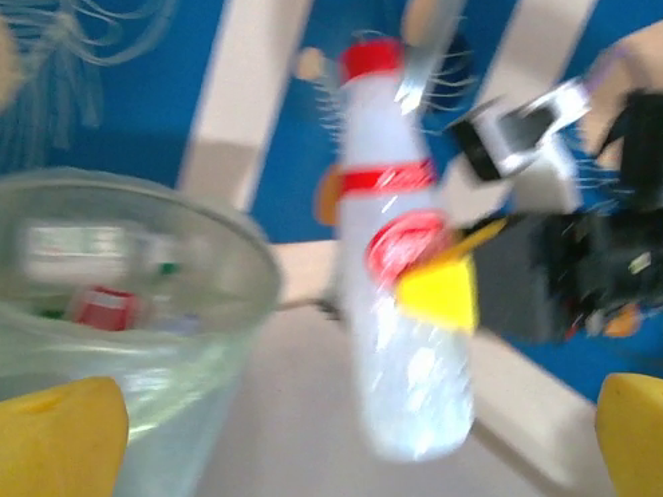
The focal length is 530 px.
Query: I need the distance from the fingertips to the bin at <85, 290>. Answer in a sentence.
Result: Measured at the fingertips, my distance to the bin at <85, 290> is 42.8 cm.
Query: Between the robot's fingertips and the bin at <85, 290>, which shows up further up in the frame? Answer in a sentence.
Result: The bin at <85, 290> is further up in the frame.
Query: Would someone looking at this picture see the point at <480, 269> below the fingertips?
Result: No.
